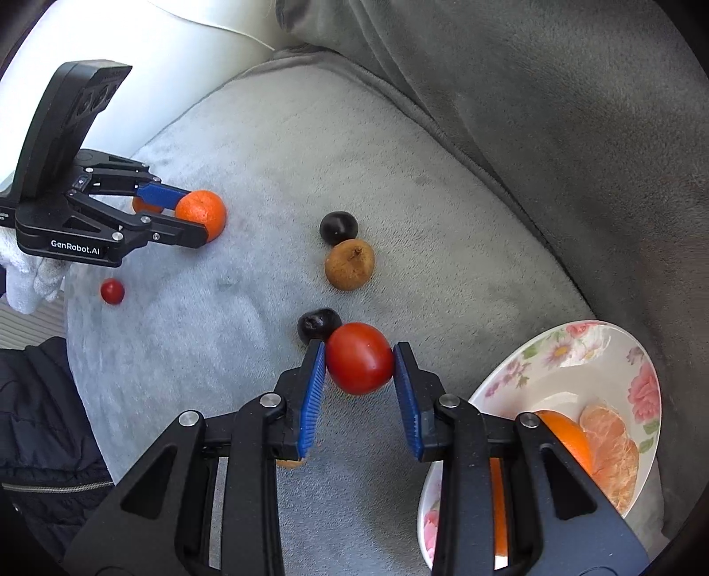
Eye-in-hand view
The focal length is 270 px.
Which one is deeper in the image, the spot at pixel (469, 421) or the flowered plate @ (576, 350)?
the flowered plate @ (576, 350)
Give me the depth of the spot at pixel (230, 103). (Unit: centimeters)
approx. 25.7 centimeters
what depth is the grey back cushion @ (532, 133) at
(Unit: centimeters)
approx. 11.1 centimeters
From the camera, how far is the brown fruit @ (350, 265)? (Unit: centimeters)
approx. 14.4 centimeters
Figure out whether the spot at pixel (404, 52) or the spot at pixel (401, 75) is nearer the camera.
the spot at pixel (404, 52)
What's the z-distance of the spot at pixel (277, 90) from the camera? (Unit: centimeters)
approx. 24.9 centimeters
